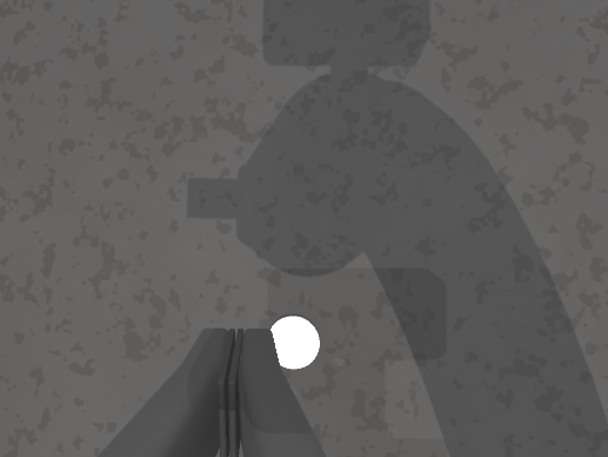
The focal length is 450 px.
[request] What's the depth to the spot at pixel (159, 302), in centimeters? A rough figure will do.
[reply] About 20 centimeters from the camera.
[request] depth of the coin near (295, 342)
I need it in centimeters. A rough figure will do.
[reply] Approximately 20 centimeters.
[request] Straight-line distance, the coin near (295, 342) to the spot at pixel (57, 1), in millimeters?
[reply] Around 200 millimeters, point to point.
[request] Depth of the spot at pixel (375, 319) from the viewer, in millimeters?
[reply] The camera is 201 millimeters from the spot at pixel (375, 319).
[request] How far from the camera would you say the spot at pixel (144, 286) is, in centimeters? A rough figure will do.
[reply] Roughly 20 centimeters.
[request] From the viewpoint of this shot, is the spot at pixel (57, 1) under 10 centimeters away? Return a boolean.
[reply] False
